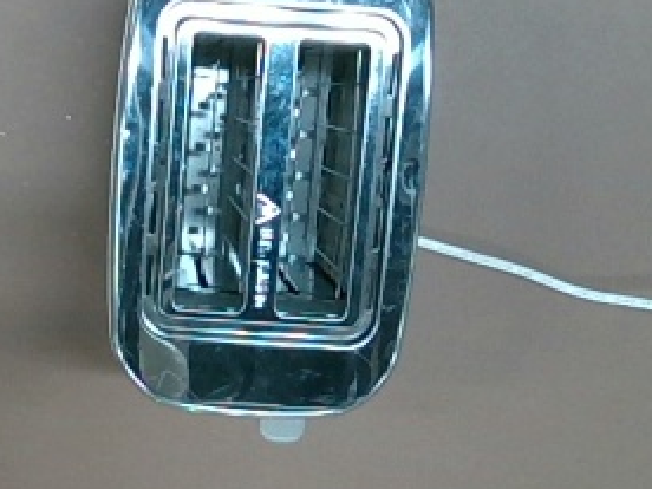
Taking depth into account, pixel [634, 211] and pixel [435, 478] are 0.24 meters apart.
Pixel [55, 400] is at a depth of 0.63 meters.
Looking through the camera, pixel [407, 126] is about 0.46 meters away.
